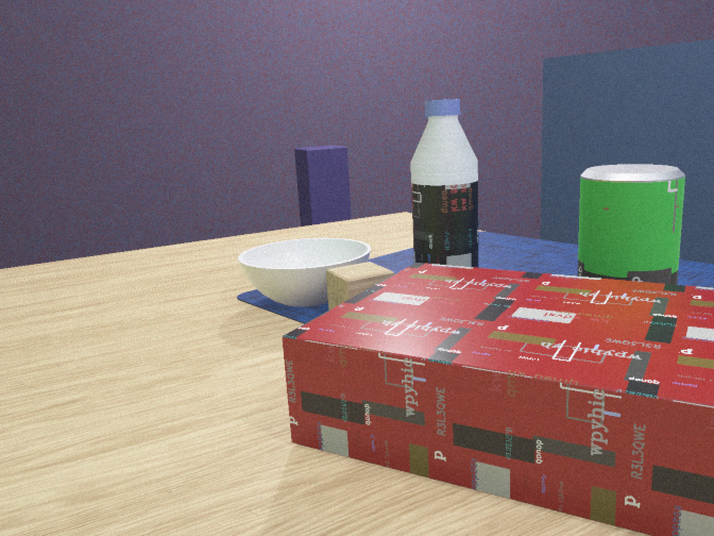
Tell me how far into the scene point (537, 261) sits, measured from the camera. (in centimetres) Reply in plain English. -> Estimated at 67.4 cm.
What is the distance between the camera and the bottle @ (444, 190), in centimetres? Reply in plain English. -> Close to 53.3 cm.
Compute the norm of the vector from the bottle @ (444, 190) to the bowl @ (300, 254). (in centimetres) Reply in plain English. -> That's roughly 17.4 cm.
